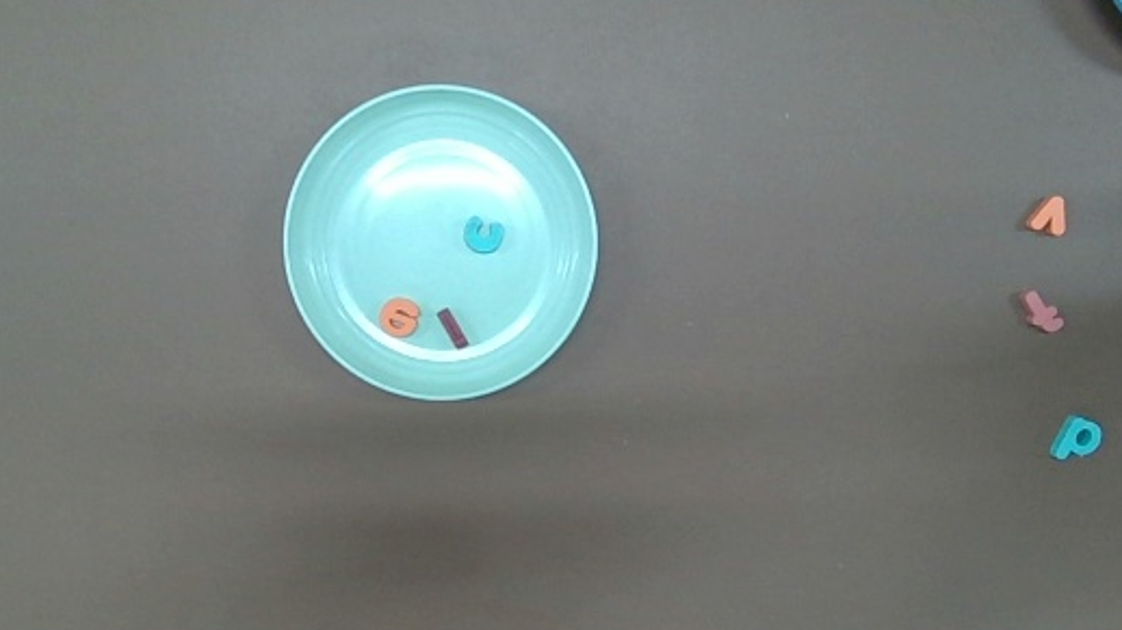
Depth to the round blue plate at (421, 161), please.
Estimated at 539 mm.
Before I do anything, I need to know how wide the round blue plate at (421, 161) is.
Probably around 196 mm.
